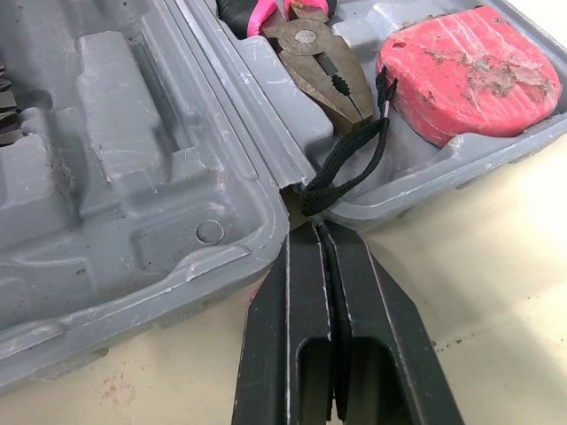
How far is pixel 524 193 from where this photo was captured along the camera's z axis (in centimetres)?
13.0

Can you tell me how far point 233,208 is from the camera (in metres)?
0.104

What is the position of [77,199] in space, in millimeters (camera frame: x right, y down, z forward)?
(-59, -3, 99)

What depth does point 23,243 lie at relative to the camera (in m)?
0.091

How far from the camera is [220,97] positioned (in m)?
0.112

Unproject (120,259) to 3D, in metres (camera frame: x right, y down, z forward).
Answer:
(-0.044, 0.014, 0.094)

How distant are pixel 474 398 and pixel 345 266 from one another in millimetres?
62

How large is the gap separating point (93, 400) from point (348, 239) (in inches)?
2.93

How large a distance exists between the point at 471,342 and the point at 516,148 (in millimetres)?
62

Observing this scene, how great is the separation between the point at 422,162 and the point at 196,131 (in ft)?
0.253

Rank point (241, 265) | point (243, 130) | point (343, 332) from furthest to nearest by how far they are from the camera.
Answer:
point (243, 130), point (241, 265), point (343, 332)

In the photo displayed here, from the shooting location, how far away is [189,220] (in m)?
0.102

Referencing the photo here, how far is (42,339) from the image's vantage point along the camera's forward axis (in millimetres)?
71

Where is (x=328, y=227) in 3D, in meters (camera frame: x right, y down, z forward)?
(0.012, 0.005, 0.094)

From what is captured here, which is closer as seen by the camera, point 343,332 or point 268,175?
point 343,332

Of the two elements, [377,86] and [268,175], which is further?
[377,86]

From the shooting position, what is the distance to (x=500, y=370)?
0.102 m

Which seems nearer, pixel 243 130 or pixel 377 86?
pixel 243 130

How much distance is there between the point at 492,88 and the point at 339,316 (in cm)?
10.1

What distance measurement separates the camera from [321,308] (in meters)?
0.063

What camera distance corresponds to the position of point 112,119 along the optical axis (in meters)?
0.106

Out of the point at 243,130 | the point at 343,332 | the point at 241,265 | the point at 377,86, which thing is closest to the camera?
the point at 343,332
